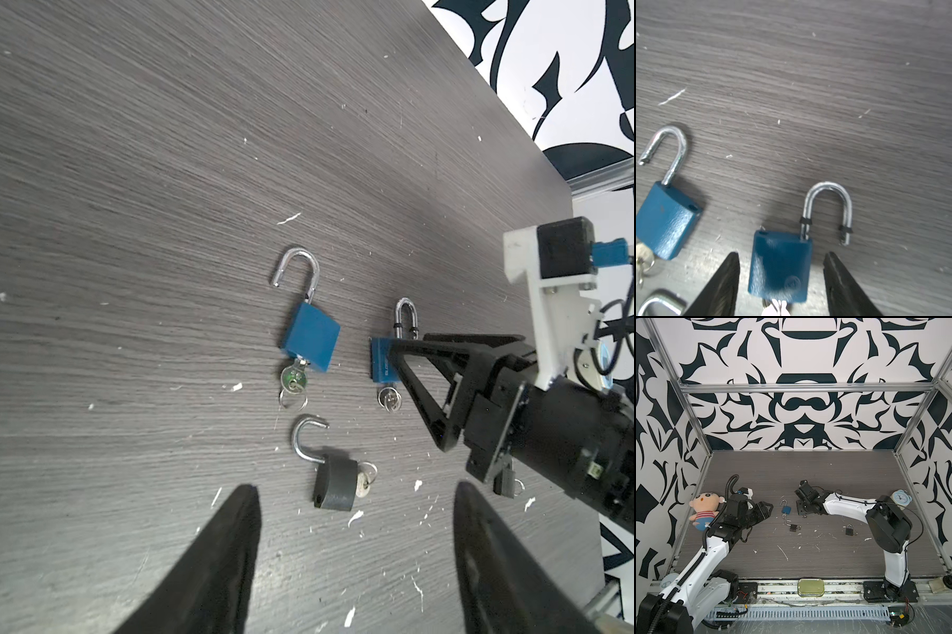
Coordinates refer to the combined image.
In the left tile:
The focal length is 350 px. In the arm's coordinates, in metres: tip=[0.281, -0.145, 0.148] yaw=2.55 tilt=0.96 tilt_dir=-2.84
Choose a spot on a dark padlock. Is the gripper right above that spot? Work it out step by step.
Dark padlock: at (333, 484)
Spot straight below the gripper: (177, 450)
Offset right in the image ~ 0.098 m
Offset up in the image ~ -0.028 m
Image right, in the arm's axes = (cos(yaw), sin(yaw)) = (cos(2.55), sin(2.55)) = (-0.830, 0.558)
Image up, in the arm's axes = (-sin(yaw), cos(yaw)) = (-0.558, -0.830)
Move = offset right * image right + offset up * image up = 0.098 * (-0.830, 0.558) + (-0.028) * (-0.558, -0.830) = (-0.066, 0.078) m
Target = tip + move = (0.281, -0.145) + (-0.066, 0.078) = (0.215, -0.067) m
Distance to move = sqrt((-0.066)**2 + 0.078**2) = 0.102 m
Lined up (within 0.02 m)? 0.102 >= 0.02, so no
